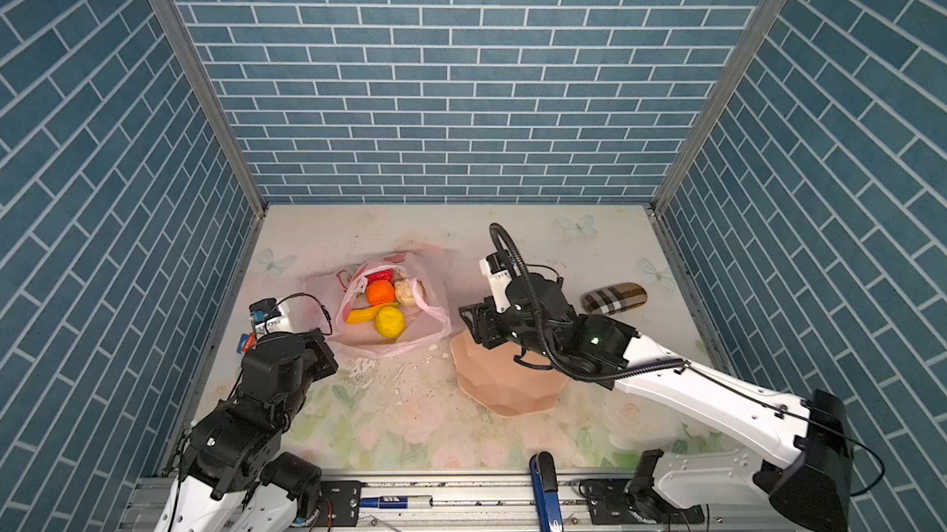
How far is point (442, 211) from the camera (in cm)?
123.7
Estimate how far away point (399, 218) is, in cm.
121.2
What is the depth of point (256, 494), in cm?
62.4
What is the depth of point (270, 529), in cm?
59.3
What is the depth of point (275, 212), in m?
1.231
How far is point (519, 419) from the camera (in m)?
0.844
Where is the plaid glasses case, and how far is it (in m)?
(613, 298), 0.992 m
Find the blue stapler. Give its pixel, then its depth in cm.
(544, 468), 75.1 cm
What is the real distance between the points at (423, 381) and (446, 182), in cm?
56.8
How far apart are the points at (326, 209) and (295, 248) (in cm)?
16.1
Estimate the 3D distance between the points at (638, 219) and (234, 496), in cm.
116.0
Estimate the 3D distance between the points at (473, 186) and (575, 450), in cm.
71.6
